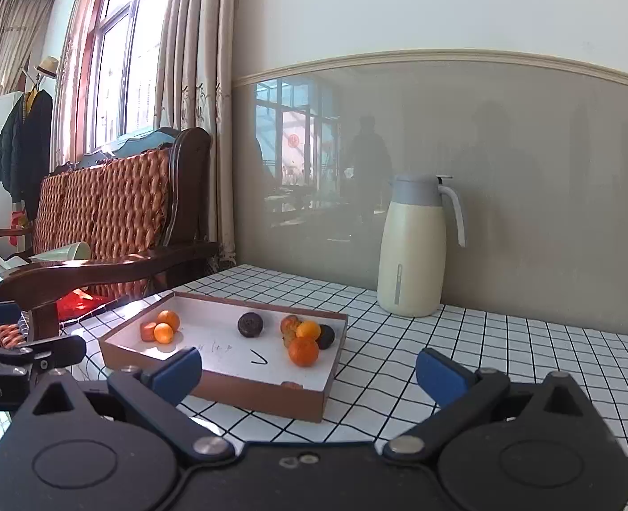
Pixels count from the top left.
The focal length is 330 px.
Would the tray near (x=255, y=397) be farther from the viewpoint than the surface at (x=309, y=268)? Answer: nope
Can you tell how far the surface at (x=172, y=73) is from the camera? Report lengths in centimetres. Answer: 91.3cm
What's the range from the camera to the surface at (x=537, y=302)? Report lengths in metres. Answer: 0.596m
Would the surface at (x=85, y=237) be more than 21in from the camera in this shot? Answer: yep
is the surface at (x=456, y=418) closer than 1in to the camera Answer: nope
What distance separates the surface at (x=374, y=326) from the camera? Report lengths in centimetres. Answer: 58.4cm
